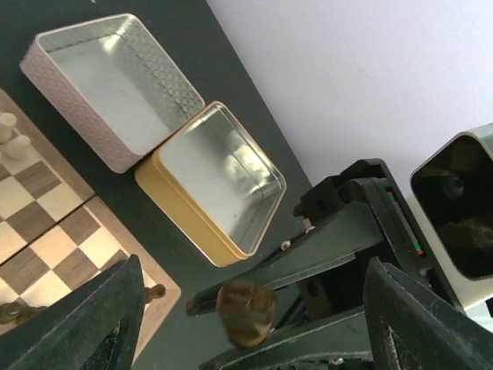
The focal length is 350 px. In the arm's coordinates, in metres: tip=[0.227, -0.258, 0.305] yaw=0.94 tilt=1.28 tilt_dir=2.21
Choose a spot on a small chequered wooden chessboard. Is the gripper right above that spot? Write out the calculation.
Small chequered wooden chessboard: pixel (42, 237)
Spot straight below the gripper: (242, 284)
Error right in the picture ≈ -0.007 m
Error up in the picture ≈ 0.109 m
Picture right, in the arm's axes = (cos(yaw), sin(yaw)) = (cos(0.94), sin(0.94)) = (0.590, 0.808)
Picture up, in the arm's axes = (-sin(yaw), cos(yaw)) = (-0.808, 0.590)
Move = error right × picture right + error up × picture up = -0.007 × (0.590, 0.808) + 0.109 × (-0.808, 0.590) = (-0.092, 0.059) m
Target = tip + move = (0.227, -0.258) + (-0.092, 0.059) = (0.135, -0.199) m
Distance to move = √((-0.092)² + 0.059²) = 0.109 m
Lined up (within 0.02 m)? 0.109 ≥ 0.02, so no
